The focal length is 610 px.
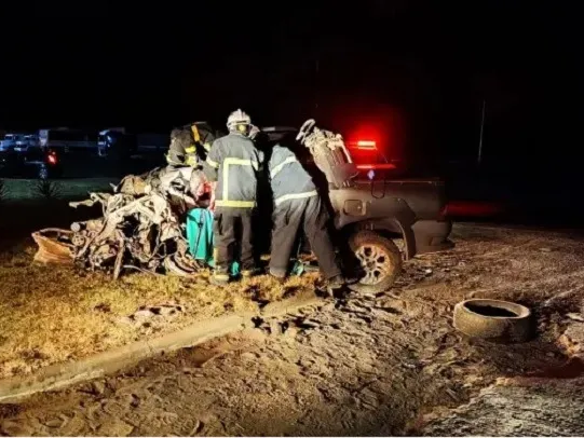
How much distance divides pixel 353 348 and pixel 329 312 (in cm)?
95

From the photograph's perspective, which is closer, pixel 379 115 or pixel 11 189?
pixel 11 189

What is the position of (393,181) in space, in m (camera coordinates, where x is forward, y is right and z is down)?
(7.40, 1.23, -0.45)

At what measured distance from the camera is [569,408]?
14.3 ft

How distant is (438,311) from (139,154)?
3353 centimetres

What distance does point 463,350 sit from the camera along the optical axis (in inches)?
217

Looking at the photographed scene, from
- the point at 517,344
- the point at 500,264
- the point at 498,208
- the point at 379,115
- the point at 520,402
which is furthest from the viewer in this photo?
the point at 379,115

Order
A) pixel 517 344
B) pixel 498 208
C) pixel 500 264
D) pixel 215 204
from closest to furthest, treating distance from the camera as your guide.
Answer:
pixel 517 344
pixel 215 204
pixel 500 264
pixel 498 208

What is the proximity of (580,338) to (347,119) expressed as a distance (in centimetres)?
3299

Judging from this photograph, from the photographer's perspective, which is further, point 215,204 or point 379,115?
point 379,115

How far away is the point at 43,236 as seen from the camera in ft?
26.3

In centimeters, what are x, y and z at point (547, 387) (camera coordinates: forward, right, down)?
(472, 198, 131)

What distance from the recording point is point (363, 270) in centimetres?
736

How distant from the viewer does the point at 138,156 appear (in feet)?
115

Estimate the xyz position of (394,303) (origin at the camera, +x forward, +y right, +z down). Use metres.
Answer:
(6.80, 1.15, 0.95)

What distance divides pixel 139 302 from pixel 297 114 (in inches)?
1451

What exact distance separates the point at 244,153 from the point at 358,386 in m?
3.03

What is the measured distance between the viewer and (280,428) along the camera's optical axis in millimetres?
4120

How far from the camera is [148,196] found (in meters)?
7.48

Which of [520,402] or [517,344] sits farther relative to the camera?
[517,344]

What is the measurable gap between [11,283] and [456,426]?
5.29 metres

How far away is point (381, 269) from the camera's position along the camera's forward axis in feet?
24.3

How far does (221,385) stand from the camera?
4717mm
